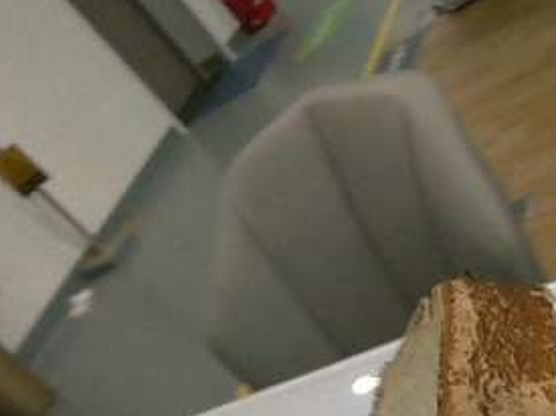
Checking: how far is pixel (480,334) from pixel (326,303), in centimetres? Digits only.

98.2

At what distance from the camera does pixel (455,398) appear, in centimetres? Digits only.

9.0

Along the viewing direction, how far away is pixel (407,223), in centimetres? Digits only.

93.5

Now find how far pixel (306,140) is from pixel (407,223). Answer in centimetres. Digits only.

16.7

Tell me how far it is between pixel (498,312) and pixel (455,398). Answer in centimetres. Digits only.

1.5

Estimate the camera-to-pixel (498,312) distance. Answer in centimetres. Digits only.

10.0

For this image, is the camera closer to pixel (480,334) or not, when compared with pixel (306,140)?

yes

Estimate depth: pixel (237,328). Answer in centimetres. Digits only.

105.6

